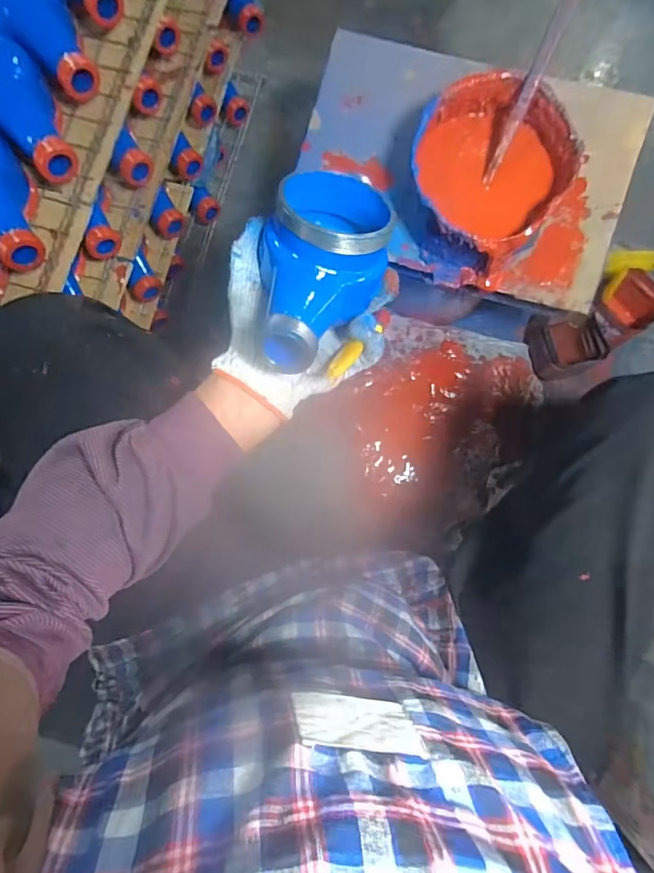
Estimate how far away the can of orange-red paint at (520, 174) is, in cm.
52.1
